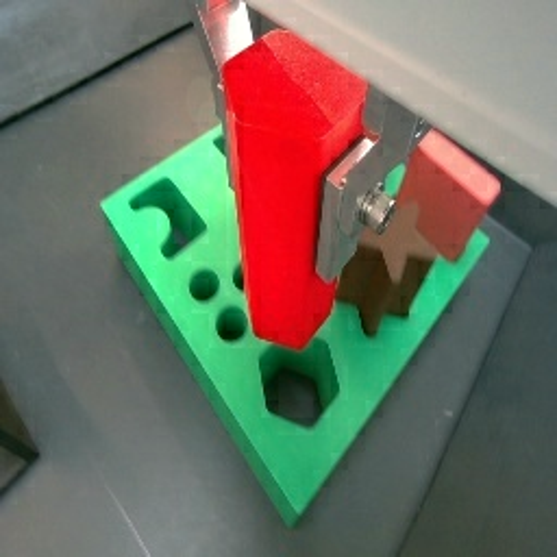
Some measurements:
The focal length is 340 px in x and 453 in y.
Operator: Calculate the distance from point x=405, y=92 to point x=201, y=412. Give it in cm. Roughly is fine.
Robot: 23
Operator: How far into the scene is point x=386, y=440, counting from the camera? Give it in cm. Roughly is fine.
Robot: 25
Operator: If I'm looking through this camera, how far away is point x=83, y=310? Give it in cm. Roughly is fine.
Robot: 29
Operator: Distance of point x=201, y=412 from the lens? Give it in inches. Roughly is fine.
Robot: 10
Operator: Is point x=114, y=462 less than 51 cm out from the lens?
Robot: yes
